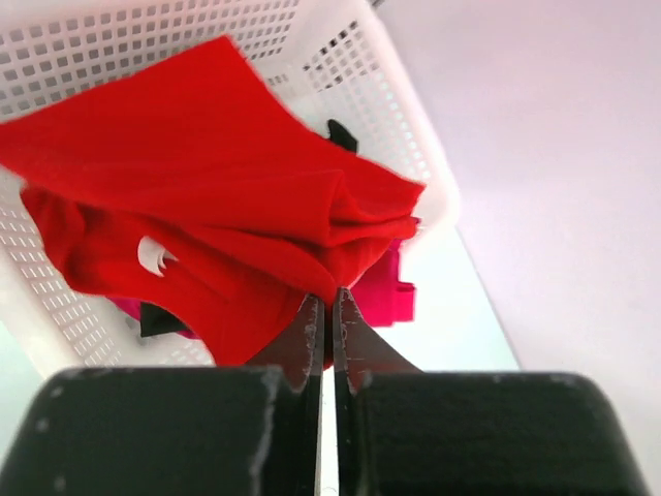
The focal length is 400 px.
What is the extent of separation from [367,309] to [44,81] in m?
0.268

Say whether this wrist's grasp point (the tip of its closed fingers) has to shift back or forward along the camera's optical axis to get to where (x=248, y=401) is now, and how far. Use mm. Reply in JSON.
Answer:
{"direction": "back", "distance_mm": 116}

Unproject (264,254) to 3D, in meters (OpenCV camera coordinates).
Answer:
(-0.026, 0.001, 0.152)

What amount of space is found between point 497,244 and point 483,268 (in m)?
0.048

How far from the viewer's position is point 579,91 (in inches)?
13.83

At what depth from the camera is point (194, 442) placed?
1.22 inches

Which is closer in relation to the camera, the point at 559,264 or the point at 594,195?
the point at 594,195

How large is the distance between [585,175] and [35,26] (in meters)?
0.443

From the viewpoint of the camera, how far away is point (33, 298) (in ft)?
0.702

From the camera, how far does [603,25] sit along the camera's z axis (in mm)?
317

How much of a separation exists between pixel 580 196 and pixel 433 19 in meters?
0.234

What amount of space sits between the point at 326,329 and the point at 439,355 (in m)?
0.420

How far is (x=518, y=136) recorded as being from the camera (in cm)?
41.2

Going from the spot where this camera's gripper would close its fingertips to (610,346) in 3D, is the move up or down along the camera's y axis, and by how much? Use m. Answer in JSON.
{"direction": "down", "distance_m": 0.091}

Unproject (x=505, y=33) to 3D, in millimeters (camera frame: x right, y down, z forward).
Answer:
(159, -202, 371)

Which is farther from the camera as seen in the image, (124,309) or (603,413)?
(124,309)

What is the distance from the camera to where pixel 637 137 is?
1.110 feet

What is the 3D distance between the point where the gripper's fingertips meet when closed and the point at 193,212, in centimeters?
6.6

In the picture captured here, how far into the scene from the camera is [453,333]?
515 mm

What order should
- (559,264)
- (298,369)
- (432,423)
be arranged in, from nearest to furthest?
1. (432,423)
2. (298,369)
3. (559,264)

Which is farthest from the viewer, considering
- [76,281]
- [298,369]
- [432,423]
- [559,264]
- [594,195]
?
[559,264]

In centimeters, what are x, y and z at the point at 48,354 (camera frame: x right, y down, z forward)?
(-15.0, 5.4, 21.0)

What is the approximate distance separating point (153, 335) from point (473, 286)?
410mm

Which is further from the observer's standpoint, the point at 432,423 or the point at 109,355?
the point at 109,355

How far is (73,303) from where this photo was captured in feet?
0.846

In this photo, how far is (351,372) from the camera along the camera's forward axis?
7.5 centimetres

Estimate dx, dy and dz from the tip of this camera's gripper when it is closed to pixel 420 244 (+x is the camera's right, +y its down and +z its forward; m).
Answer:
(0.079, -0.024, 0.210)
